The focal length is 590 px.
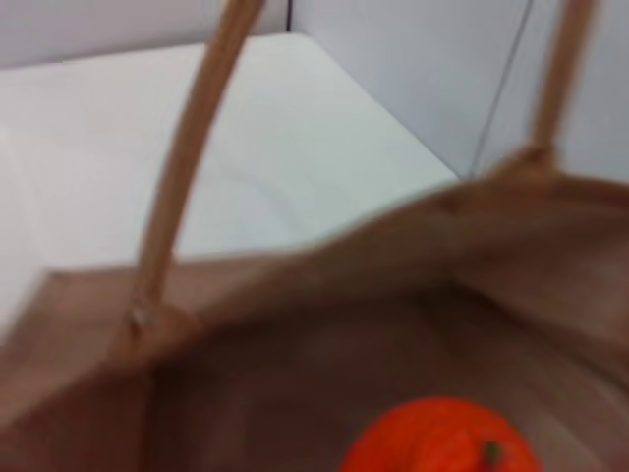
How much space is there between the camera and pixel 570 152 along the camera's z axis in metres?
0.46

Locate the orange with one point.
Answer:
(442, 437)

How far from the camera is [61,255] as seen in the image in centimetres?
45.8

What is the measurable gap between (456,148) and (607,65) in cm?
18.0

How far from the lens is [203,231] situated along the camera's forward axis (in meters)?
0.49

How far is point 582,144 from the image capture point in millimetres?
446

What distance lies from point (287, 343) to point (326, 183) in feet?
0.66

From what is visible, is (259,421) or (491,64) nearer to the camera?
(259,421)

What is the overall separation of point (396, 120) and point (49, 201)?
35.7 cm

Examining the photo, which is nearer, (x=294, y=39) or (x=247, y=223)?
(x=247, y=223)

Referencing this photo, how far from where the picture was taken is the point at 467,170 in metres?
0.57

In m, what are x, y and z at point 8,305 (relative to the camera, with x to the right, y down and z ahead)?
(-0.217, 0.047, 0.417)

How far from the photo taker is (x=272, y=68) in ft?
2.33

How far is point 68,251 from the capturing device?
0.46 meters

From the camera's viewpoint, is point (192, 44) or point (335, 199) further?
point (192, 44)

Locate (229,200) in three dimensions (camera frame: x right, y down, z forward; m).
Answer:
(-0.081, -0.033, 0.522)

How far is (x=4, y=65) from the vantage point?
668 mm

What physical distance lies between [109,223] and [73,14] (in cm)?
32.0
